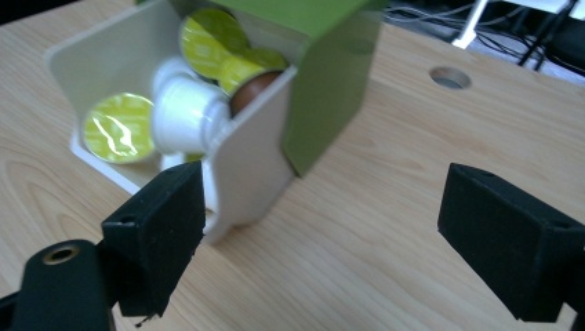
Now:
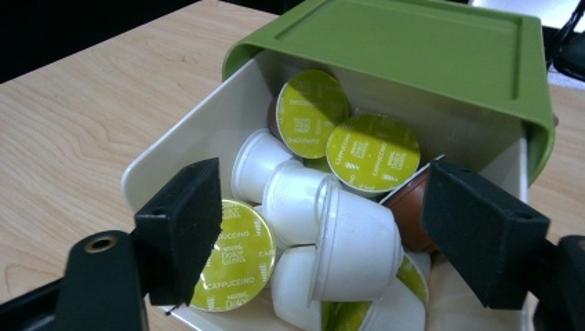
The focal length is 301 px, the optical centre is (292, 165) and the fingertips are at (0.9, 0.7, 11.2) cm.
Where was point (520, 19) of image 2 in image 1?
out of view
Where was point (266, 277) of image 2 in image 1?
[153, 146]
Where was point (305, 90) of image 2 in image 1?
[206, 24]
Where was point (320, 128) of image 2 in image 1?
[219, 56]
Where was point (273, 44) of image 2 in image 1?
out of view
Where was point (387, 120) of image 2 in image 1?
[271, 54]
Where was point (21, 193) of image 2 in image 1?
[12, 102]
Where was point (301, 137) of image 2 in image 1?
[202, 60]
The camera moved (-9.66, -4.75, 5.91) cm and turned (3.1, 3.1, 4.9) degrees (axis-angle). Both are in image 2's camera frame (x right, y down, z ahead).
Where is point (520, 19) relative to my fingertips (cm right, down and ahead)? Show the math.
In image 1: out of view, so can't triangulate
Estimated depth ≈ 18.4 cm
Right of the camera ≈ 14.1 cm
Down from the camera ≈ -9.0 cm
Offset = (right, down, depth) - fingertips = (14.1, -9.0, 18.4) - (0.9, 0.7, 11.2) = (13.2, -9.7, 7.2) cm
Between the fingers? no
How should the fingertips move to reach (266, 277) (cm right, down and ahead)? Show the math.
In image 1: (153, 146)
Lens distortion: small
With the camera's turn undone = (153, 146) rotated by (-3.1, -3.1, -4.9) degrees = (132, 175)
Shift in x = 132 - 266 = -134 px
Pixels from centre = 132 - 292 = -160 px
Depth = (focal length * move right - pixels from centre * move ahead) / shift = (301 * (-9.66) - (-160) * 5.91) / (-134) = (-2907.66 - (-945.6)) / (-134) = -1962.06 / (-134) = 14.6 cm
Right of the camera = (x - centre x) * depth / focal length = (266 - 292) * 14.6 / 301 = -1.3 cm
Down from the camera = (y - centre y) * depth / focal length = (277 - 165) * 14.6 / 301 = 5.4 cm
Offset = (right, down, depth) - fingertips = (-1.3, 5.4, 14.6) - (0.9, 0.7, 11.2) = (-2.2, 4.7, 3.4) cm
Between the fingers? no
